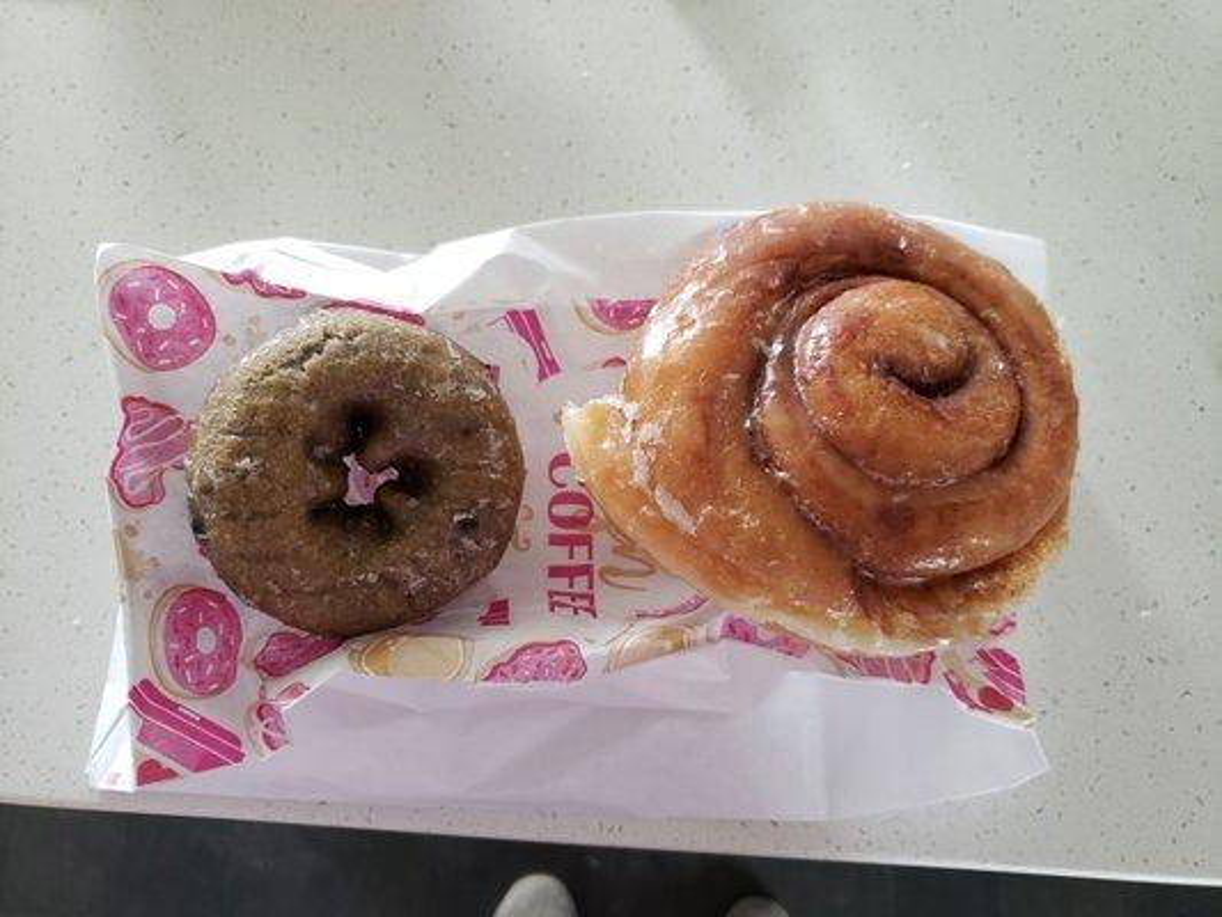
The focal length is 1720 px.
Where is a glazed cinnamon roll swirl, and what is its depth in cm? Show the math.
Location: (840, 429)
Opposite edges: (569, 411), (1069, 466)
Size in pixels = √((1069 − 569)² + (466 − 411)²) = 503 px
Physical size ≈ 12.7 cm
Depth = focal length × physical size ÷ size in pixels = 1720 × 12.7 ÷ 503 = 43.4 cm
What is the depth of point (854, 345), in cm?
42.6
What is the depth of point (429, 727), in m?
0.501
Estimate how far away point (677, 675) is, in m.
0.490
